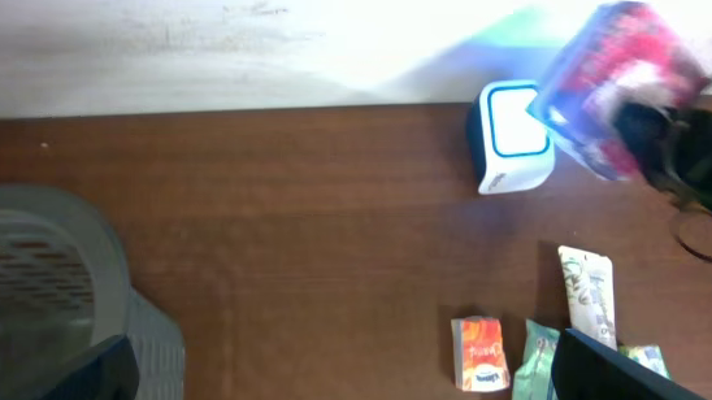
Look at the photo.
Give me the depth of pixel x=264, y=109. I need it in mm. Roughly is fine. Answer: 588 millimetres
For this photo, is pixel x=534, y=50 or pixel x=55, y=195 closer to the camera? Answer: pixel x=55, y=195
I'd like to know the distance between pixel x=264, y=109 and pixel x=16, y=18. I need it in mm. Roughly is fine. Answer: 280 millimetres
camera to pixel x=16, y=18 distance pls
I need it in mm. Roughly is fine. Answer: 411 millimetres
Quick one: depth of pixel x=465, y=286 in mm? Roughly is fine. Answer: 519 millimetres
